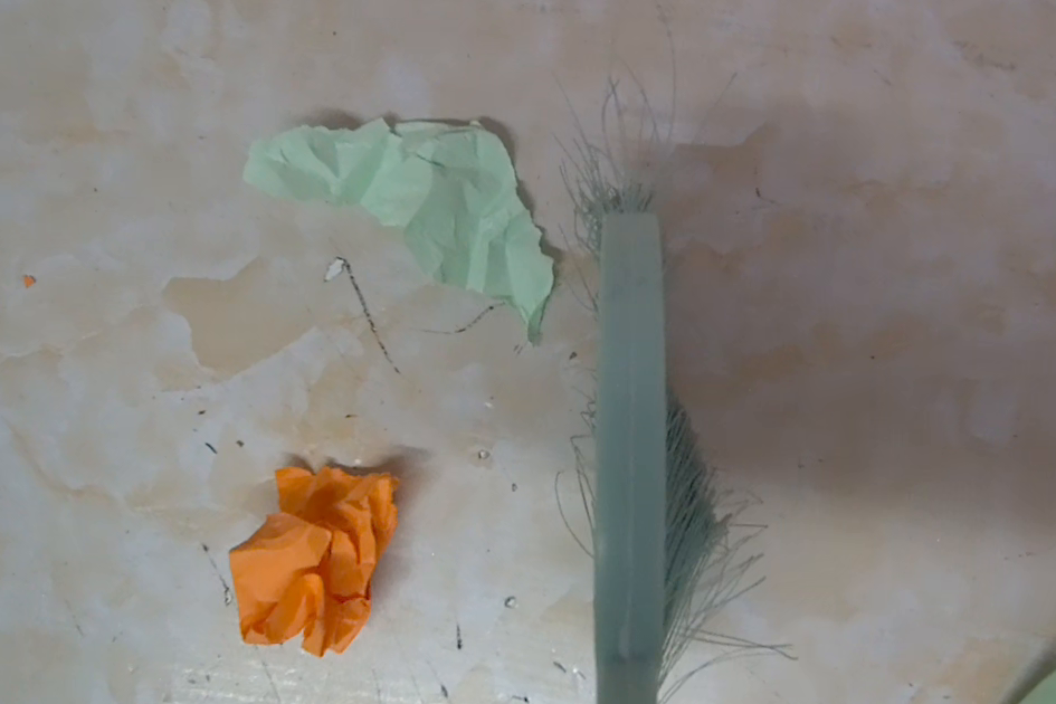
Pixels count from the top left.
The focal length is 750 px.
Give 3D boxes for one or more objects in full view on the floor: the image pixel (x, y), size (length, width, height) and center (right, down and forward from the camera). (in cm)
crumpled orange paper: [307, 572]; [4.1, 3.6, 2.0]; [-5.6, 5.1, 21.0] cm

